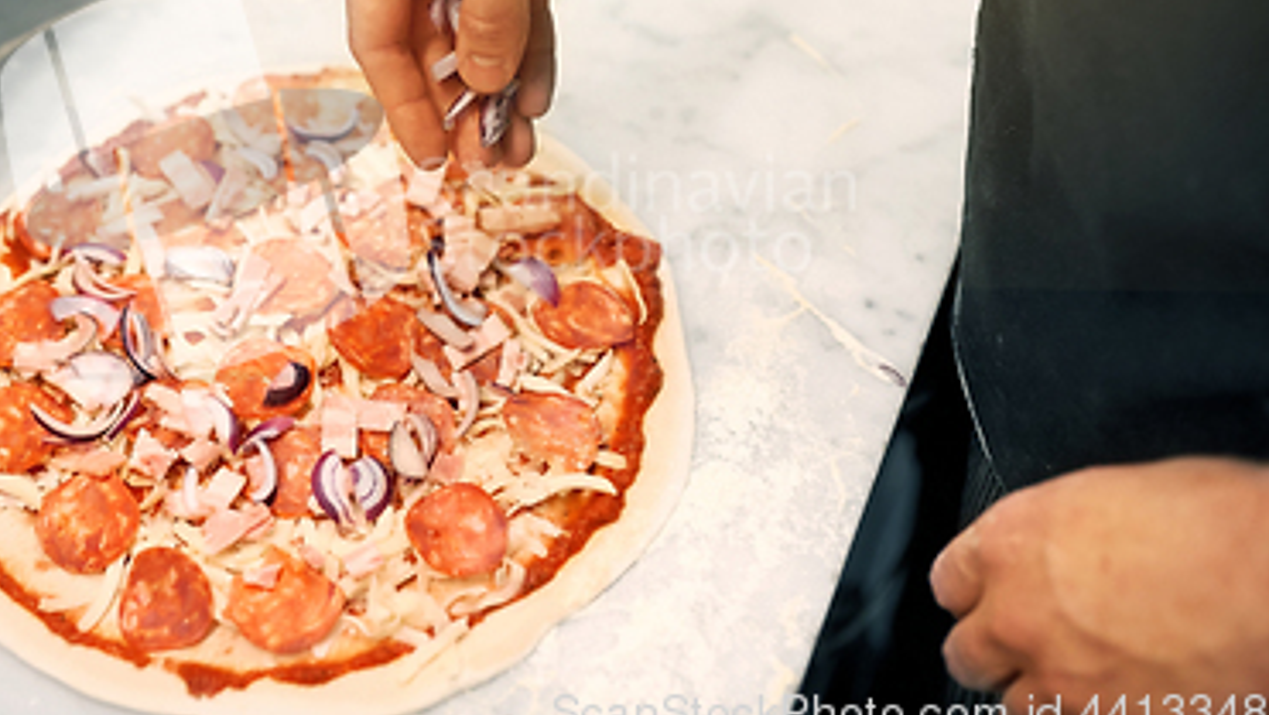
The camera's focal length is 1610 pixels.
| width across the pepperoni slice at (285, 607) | 4 cm. |
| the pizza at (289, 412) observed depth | 63 cm. |
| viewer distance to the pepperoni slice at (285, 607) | 58 cm. |
